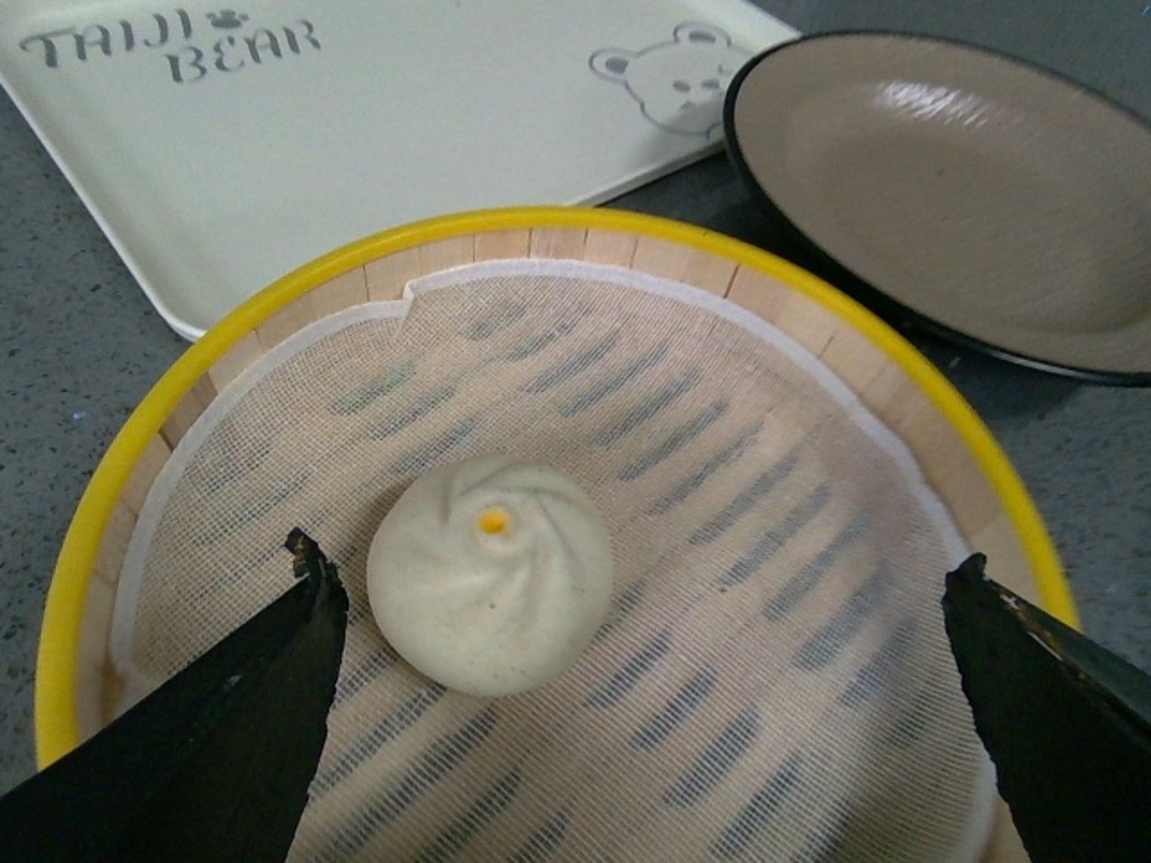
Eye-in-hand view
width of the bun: 5.4 cm.
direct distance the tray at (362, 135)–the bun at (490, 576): 26.3 cm.
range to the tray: 33.4 cm.
